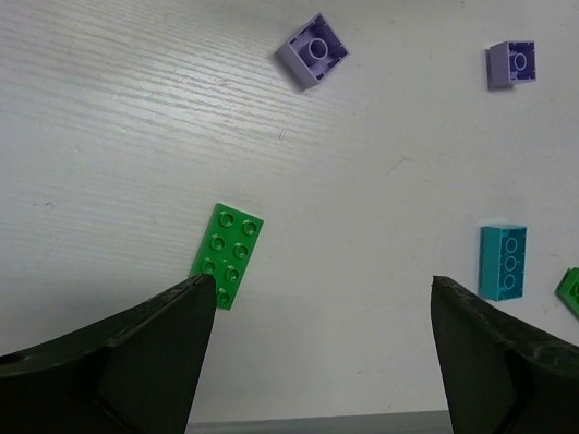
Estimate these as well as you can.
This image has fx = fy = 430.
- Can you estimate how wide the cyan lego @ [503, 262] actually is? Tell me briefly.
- About 0.038 metres across.
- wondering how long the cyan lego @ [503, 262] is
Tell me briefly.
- Estimated 0.064 metres.
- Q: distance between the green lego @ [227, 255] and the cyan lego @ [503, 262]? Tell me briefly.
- I get 0.232 metres.
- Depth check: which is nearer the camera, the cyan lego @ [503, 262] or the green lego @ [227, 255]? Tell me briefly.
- Looks like the green lego.
